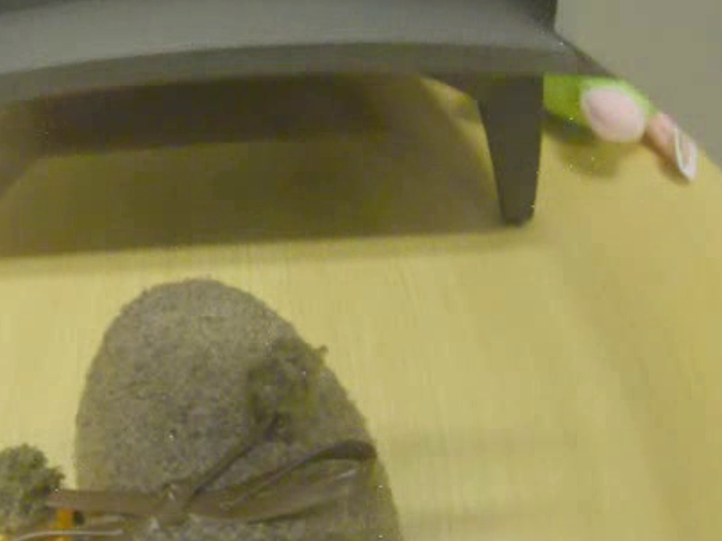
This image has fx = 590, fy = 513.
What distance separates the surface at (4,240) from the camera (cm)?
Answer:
Around 28 cm.
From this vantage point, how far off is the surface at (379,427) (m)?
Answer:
It's 0.23 m away.
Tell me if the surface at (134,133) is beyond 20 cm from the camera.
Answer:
yes
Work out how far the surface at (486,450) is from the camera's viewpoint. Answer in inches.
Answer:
About 9 in.
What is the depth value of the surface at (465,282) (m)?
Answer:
Approximately 0.29 m.
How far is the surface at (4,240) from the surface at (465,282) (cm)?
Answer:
It's about 25 cm.
